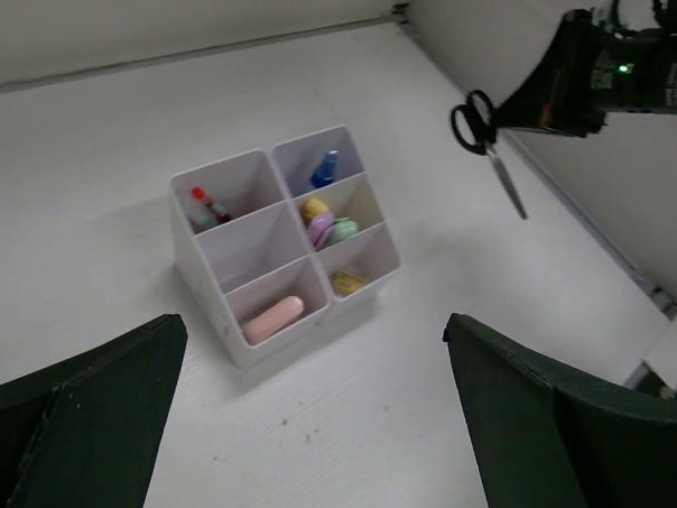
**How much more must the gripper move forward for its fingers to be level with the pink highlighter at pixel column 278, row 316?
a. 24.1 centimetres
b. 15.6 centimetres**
b

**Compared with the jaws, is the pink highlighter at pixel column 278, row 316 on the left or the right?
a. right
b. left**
b

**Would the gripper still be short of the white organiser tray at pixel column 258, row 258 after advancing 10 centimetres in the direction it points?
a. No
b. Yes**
b

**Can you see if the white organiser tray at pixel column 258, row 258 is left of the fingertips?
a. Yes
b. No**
a

